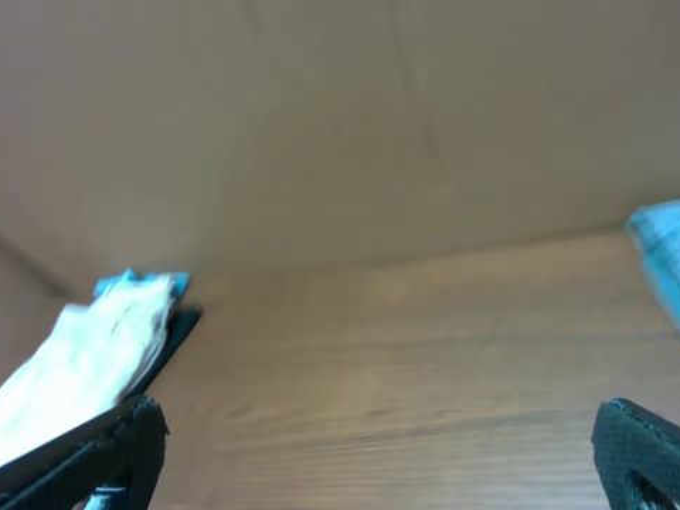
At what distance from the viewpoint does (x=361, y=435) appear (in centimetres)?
48.8

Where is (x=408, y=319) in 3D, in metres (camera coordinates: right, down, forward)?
(0.089, 0.083, 0.587)

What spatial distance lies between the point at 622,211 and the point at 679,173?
74 mm

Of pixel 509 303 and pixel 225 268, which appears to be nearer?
pixel 509 303

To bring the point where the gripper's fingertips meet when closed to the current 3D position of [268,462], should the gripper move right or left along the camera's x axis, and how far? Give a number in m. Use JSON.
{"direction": "left", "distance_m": 0.085}

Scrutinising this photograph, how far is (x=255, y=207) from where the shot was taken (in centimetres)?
68.7

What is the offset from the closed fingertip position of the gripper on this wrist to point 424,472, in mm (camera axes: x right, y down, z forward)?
(73, 172, 337)

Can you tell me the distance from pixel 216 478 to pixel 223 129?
0.41 meters

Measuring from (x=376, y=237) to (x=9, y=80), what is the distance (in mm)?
520

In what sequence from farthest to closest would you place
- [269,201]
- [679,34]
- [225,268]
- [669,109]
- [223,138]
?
[225,268]
[269,201]
[223,138]
[669,109]
[679,34]

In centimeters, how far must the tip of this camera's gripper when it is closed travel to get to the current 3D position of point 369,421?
43.0

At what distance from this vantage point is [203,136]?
0.61 metres

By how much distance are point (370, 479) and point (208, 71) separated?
0.47m

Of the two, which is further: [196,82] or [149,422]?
[196,82]

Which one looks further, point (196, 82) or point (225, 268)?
point (225, 268)

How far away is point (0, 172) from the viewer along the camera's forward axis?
77.1 centimetres

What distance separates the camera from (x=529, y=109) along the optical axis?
18.87 inches

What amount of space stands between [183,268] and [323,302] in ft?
1.00

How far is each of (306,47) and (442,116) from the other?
165 millimetres

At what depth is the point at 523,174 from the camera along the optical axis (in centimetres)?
53.8

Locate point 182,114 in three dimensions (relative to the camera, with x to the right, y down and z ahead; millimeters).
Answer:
(-197, -178, 596)

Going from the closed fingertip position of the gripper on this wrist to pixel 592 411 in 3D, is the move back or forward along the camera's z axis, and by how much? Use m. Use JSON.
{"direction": "forward", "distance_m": 0.311}

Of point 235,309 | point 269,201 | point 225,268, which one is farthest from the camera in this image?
point 225,268

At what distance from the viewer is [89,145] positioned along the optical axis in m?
0.68

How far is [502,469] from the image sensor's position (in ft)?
1.32

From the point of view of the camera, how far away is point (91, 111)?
2.058 feet

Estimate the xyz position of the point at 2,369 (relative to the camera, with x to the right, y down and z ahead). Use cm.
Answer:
(-63.0, 21.4, 91.1)
